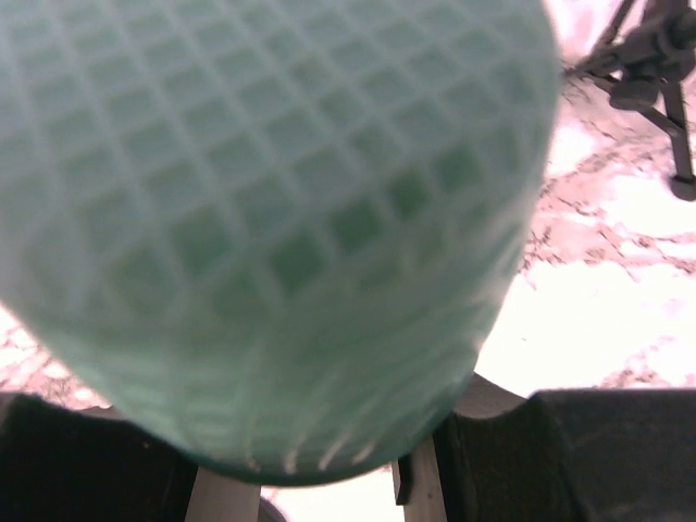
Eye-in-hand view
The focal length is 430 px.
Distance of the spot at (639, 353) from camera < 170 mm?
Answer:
Nope
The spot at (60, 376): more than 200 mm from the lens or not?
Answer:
Yep
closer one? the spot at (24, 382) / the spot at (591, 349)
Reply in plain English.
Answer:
The nearer one is the spot at (24, 382).
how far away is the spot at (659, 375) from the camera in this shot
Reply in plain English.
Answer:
It's roughly 311 mm from the lens.
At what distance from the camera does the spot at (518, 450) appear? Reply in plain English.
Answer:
The depth is 31 mm.
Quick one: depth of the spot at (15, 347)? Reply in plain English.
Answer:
Its depth is about 239 mm.
